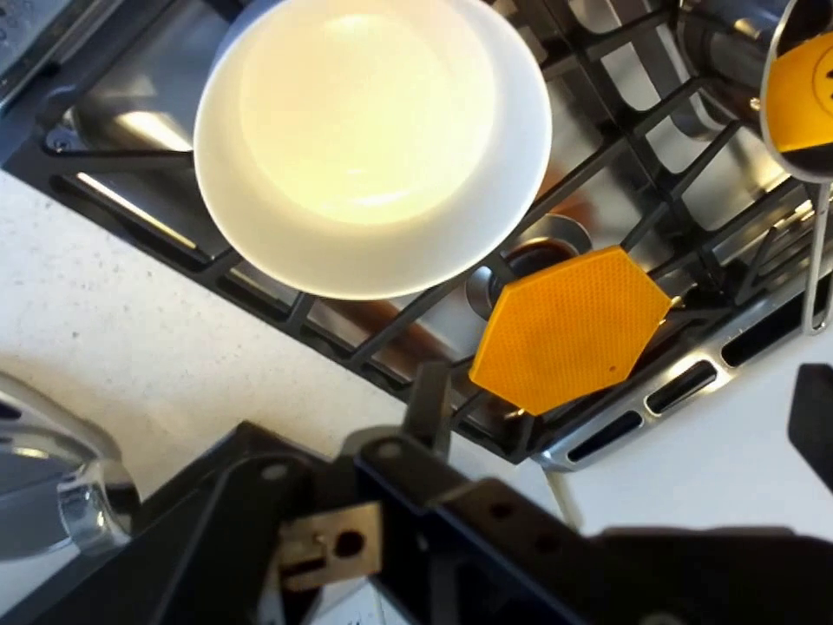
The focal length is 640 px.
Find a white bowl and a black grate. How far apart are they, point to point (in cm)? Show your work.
White bowl: at (375, 114), depth ≈ 36.6 cm
Black grate: at (47, 166), depth ≈ 33.0 cm
Difference across the image ≈ 16.7 cm
Depth difference = 36.6 − 33.0 = 3.6 cm
Distance = √(difference across the image² + depth difference²) = √(16.7² + 3.6²) = 17.1 cm
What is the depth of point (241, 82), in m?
0.323
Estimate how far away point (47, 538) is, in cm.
50.8
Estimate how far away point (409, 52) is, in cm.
34.6
